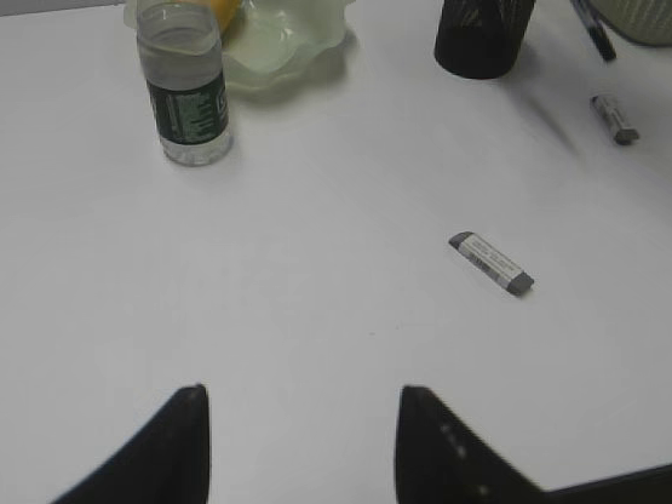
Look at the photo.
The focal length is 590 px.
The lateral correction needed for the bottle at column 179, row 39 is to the left.
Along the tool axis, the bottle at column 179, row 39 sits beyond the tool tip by 33.9 centimetres.
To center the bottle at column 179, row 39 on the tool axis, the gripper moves 7.9 centimetres to the left and 7.3 centimetres up.
